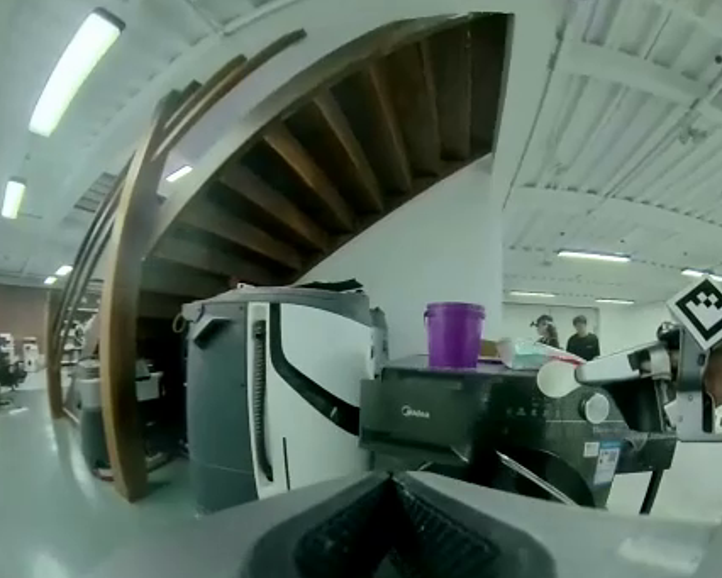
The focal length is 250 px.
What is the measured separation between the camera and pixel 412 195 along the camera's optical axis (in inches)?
80.73

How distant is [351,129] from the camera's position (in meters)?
1.436

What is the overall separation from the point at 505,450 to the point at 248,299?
835 millimetres

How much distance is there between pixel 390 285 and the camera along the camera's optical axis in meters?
2.019

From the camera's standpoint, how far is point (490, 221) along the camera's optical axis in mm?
1936

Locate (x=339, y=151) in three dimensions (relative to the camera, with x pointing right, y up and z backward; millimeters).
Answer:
(-125, 777, -1417)

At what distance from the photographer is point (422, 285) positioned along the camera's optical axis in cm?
196.9

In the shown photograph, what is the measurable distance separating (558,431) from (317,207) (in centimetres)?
181.1

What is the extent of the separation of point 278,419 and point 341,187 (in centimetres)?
154.7

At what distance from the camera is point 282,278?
2.219 meters

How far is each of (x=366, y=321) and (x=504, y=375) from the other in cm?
52.7

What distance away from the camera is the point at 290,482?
25.58 inches

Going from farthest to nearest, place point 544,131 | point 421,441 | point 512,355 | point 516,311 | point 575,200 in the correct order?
point 516,311 > point 575,200 > point 544,131 > point 512,355 > point 421,441

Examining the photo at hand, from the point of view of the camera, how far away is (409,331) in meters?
1.943

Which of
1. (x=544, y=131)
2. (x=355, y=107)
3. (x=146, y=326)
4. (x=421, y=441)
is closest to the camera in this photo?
(x=421, y=441)

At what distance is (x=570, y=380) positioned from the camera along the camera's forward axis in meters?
0.237

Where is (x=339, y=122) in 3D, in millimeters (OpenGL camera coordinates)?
(-120, 872, -1281)

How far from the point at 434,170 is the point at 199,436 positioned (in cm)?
223.8

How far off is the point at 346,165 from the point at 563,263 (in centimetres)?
394.9

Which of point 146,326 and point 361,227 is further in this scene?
point 361,227

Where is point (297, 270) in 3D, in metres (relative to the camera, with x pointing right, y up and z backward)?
(-0.538, 0.165, -2.190)

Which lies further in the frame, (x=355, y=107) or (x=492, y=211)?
(x=492, y=211)

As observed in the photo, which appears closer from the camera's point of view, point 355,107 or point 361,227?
point 355,107
